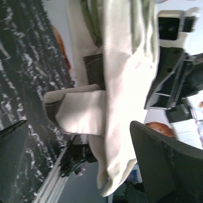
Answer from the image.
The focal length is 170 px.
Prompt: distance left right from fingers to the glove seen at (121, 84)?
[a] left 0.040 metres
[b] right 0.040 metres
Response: [b]

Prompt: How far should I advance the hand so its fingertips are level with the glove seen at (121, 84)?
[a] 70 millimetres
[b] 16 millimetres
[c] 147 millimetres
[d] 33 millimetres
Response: [d]

